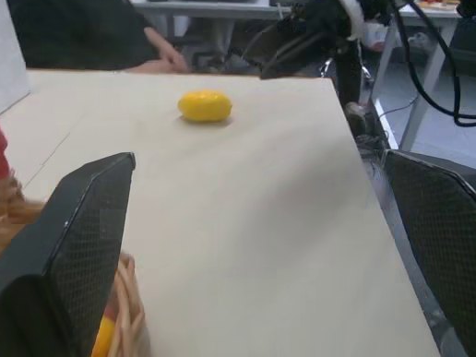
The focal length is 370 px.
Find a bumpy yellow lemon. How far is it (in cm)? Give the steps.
Location: (204, 105)
Edges: (178, 105), (232, 105)
Size in the image = 232 - 178 = 54 px
True size ≈ 8.0 cm
Depth = focal length * true size / size in the image = 370 * 8.0 / 54 = 54.8 cm
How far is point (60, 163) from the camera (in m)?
0.468
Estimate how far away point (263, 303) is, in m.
0.292
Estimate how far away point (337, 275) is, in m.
0.314
